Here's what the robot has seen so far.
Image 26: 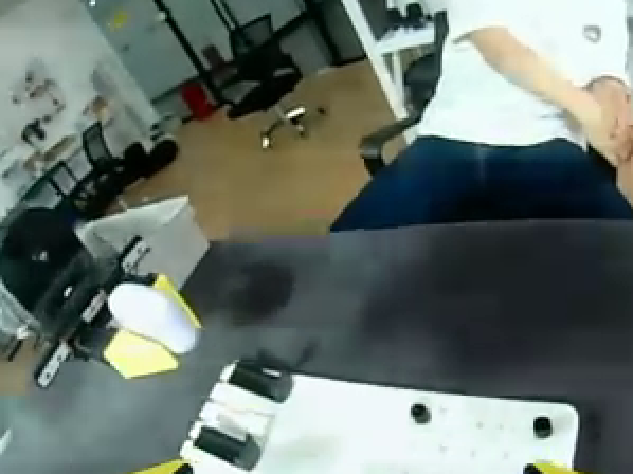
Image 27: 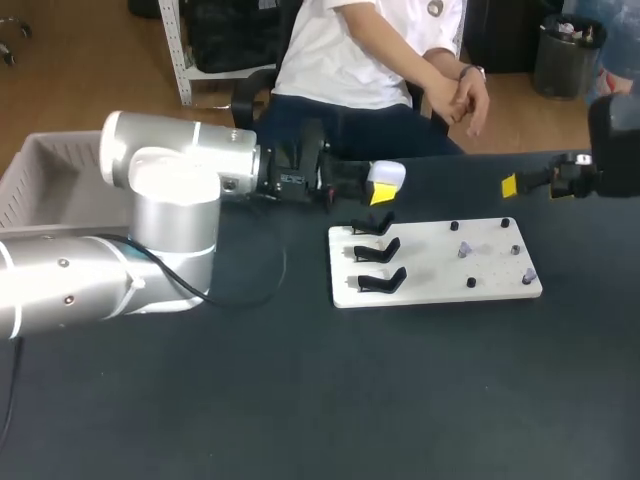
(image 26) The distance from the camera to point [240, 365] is 353 mm.
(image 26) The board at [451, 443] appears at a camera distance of 244 mm.
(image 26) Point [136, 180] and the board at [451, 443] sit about 4141 mm from each other.
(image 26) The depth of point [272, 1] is 3423 mm.
